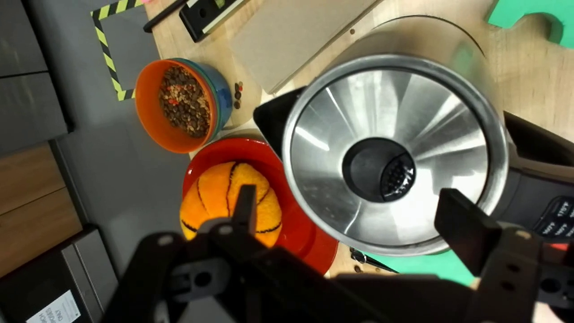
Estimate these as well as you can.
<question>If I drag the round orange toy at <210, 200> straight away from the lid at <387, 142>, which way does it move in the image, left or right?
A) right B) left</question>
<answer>B)</answer>
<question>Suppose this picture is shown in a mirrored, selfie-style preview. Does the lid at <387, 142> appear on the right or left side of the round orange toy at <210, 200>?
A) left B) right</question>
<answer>A)</answer>
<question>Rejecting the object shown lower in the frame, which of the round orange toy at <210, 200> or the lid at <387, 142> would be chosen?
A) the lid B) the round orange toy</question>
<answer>A)</answer>
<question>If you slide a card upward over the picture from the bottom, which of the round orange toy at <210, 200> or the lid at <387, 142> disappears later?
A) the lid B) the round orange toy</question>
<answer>A)</answer>
